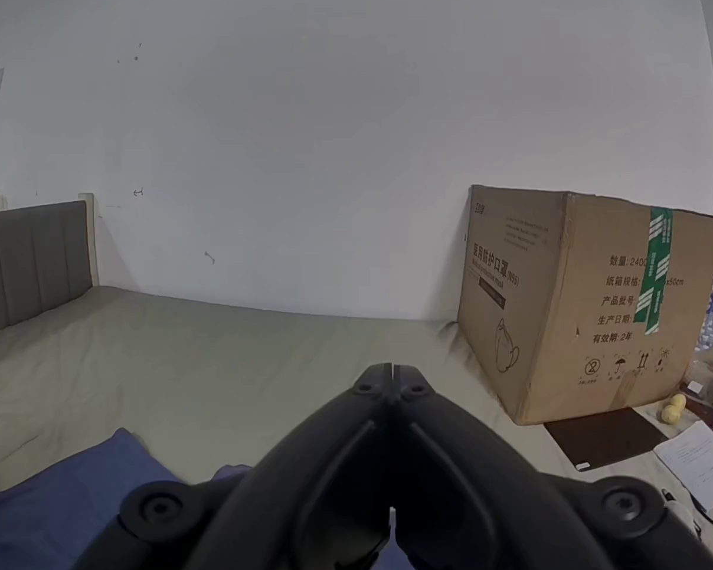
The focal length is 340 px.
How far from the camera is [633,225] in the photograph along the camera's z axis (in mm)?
495

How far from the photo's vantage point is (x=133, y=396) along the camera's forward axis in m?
0.617

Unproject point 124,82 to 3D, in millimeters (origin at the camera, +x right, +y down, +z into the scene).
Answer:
(-967, -752, 981)

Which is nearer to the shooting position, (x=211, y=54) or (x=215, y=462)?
(x=215, y=462)

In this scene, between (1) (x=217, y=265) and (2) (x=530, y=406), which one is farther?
(1) (x=217, y=265)

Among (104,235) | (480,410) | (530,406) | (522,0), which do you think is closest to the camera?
(530,406)

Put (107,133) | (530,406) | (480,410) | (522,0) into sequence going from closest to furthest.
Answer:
(530,406) < (480,410) < (522,0) < (107,133)

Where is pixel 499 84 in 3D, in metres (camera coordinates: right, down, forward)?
(0.496, -0.693, 0.954)

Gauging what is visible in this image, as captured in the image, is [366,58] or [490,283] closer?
[490,283]

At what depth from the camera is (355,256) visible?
1.160m

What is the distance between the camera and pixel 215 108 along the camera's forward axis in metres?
1.018

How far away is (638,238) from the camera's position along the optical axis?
0.501 m

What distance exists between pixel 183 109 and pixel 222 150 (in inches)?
9.41

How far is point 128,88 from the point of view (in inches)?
38.94

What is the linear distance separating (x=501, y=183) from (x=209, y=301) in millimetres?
1159

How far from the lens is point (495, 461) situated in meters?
0.064

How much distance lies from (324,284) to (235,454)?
0.732 meters

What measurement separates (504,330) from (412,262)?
474mm

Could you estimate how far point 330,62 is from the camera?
96.0cm

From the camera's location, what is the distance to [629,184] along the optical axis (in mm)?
1033

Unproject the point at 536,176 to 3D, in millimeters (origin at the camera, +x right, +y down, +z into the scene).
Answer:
(650, -379, 1050)

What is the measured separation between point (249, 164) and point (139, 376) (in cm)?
75.8

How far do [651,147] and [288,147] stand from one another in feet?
4.940
